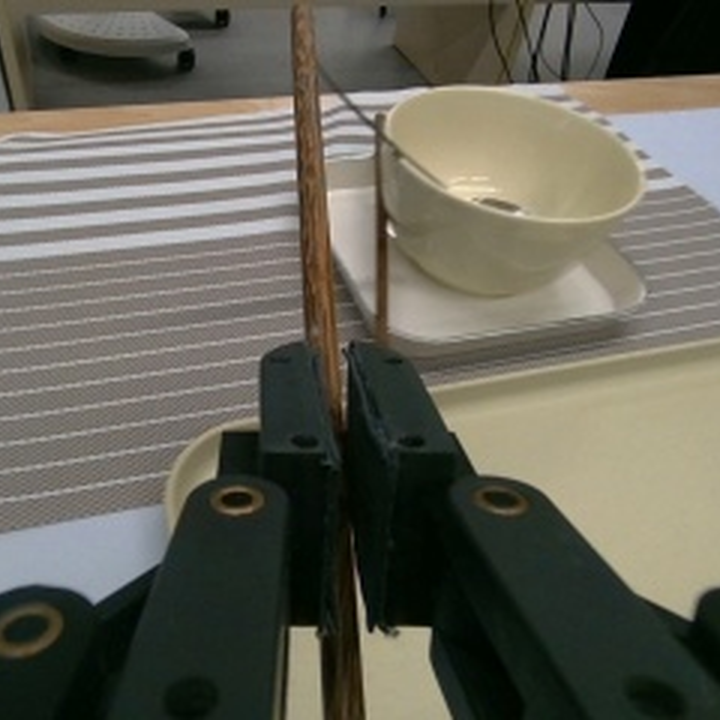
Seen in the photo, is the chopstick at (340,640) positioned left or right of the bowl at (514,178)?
left
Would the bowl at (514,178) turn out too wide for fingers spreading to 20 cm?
no
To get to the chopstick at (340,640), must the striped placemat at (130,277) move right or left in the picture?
right
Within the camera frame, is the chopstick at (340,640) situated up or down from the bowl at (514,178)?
down
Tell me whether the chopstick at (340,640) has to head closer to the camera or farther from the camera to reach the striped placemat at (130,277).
farther
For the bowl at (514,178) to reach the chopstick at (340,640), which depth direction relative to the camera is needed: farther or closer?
closer
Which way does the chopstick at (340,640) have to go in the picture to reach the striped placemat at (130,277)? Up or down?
up
